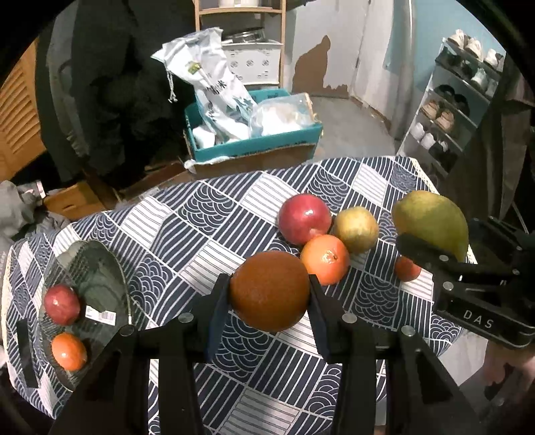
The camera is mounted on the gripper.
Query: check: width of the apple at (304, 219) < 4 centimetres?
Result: nope
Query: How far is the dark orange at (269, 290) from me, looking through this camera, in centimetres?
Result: 9.5
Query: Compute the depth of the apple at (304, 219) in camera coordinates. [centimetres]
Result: 25.5
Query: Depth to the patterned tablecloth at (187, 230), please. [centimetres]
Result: 28.4
